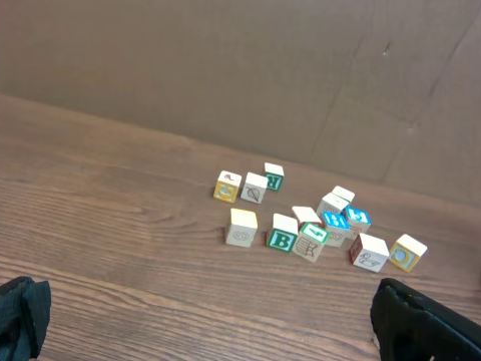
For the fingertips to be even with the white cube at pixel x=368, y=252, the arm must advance 23.4 cm.
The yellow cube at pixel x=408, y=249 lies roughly 40.0 cm from the fingertips.
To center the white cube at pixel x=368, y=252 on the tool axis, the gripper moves 19.9 cm to the right and 16.9 cm down.
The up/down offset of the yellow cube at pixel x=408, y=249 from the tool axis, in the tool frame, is 17.7 cm down.
